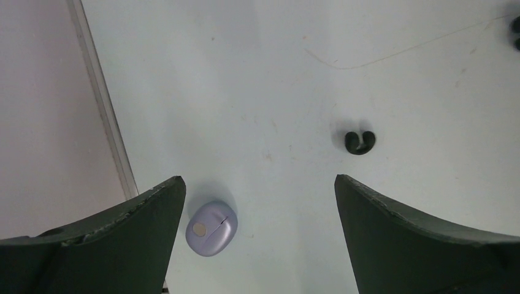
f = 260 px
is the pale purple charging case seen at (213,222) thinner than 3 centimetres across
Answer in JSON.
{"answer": false}
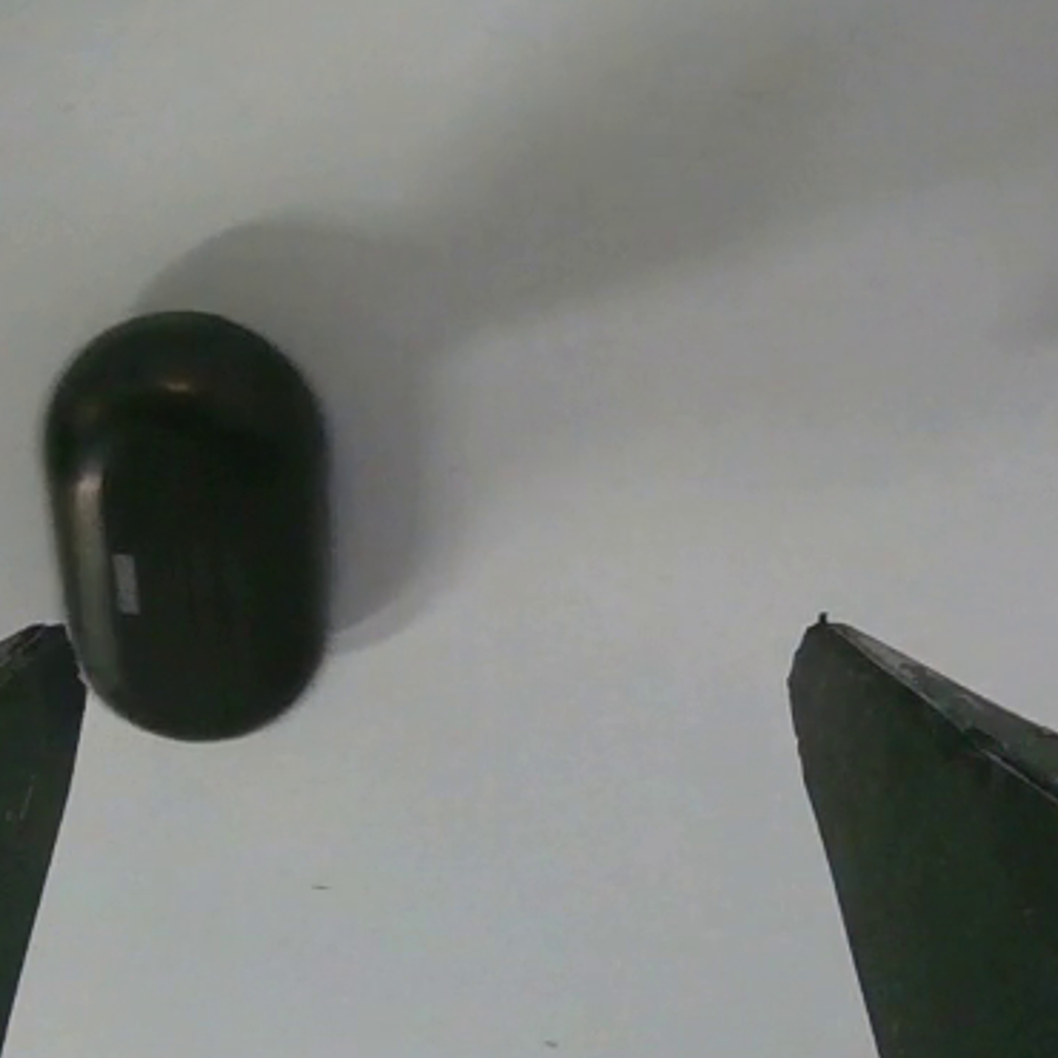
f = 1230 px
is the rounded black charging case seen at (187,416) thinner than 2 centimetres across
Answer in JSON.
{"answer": false}
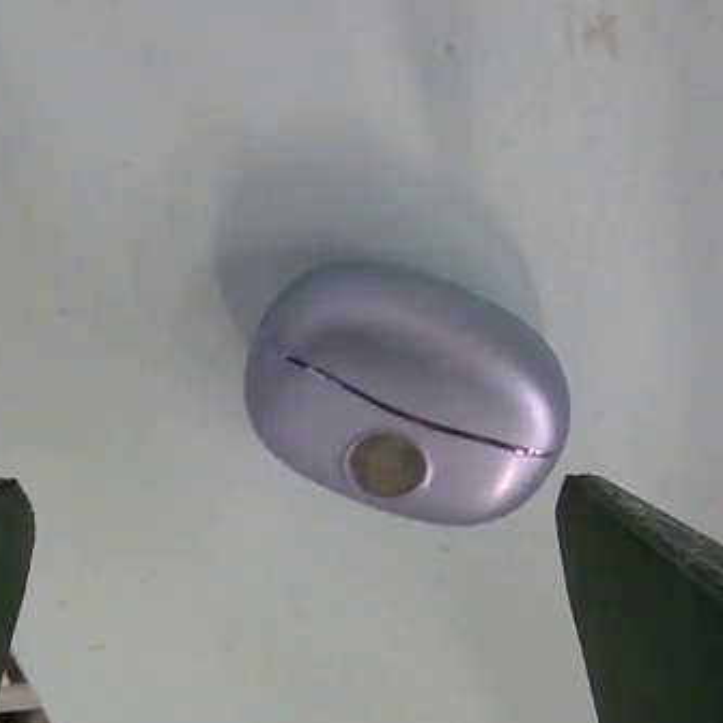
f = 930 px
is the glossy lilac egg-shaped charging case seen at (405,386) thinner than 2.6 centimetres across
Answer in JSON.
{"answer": false}
